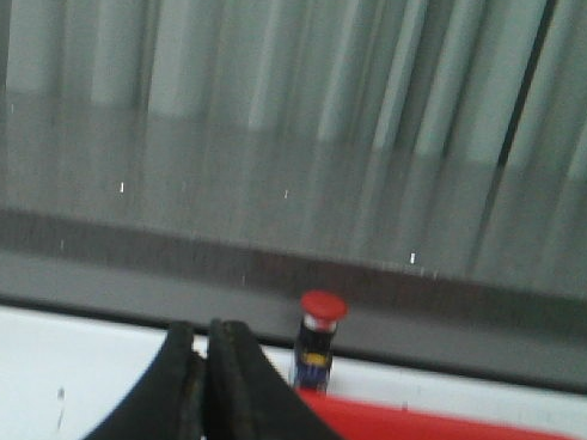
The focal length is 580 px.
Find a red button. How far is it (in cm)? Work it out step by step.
Pixel: (323, 305)
Edge pixels: (303, 306), (347, 306)
Size in pixels = 347 - 303 = 44 px
Real size ≈ 3.7 cm
Distance from the camera = focal length × real size / size in pixels = 580 × 3.7 / 44 = 48.8 cm
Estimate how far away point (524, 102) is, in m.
1.120
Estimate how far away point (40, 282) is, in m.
0.557
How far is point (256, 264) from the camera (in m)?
0.534
